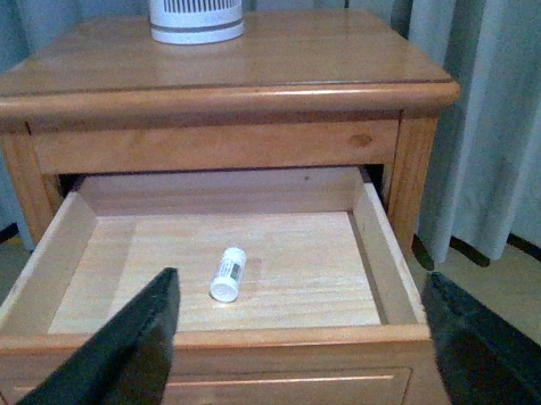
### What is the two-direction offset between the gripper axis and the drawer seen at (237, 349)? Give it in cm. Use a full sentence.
The gripper should go 2.2 cm to the left and 17.2 cm down.

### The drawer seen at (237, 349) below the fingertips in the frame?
Yes.

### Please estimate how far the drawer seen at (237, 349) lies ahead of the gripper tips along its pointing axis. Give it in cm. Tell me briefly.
13.1 cm.

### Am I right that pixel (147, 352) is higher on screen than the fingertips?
No.

